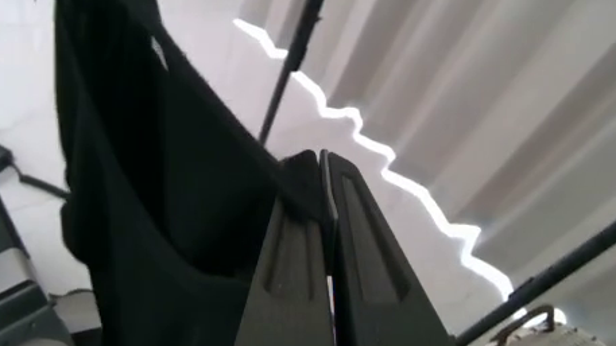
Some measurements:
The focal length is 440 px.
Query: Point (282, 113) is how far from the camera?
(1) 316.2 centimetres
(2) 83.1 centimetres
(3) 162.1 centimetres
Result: 3
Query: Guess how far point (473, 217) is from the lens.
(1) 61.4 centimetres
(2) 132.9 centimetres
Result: 2
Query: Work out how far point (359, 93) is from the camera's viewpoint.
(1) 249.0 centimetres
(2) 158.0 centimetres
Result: 2
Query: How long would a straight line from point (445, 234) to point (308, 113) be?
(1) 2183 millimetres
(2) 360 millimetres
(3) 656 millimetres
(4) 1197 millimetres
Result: 3
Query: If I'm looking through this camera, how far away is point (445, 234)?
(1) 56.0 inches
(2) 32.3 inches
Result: 1
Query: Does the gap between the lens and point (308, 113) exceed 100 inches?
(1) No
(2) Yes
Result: 1
